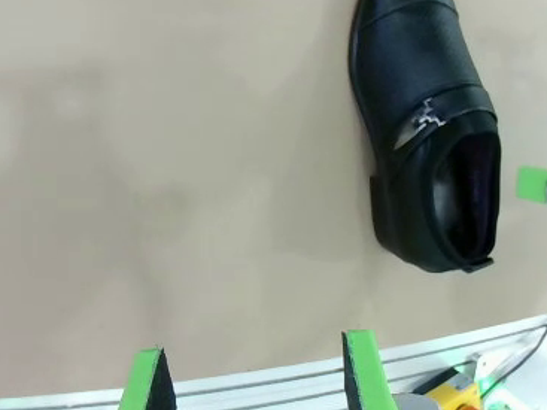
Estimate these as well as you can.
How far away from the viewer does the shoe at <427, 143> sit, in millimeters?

It's 374mm away.

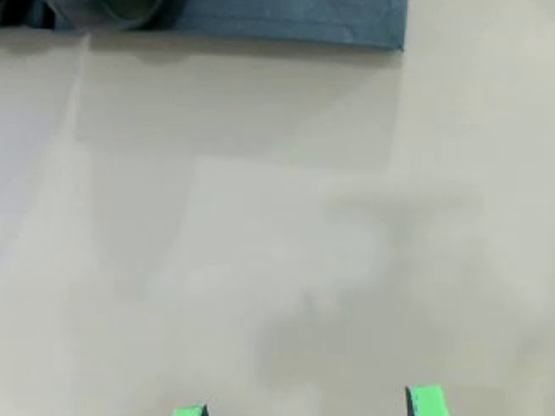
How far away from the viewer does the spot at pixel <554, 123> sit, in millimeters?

It's 377mm away.

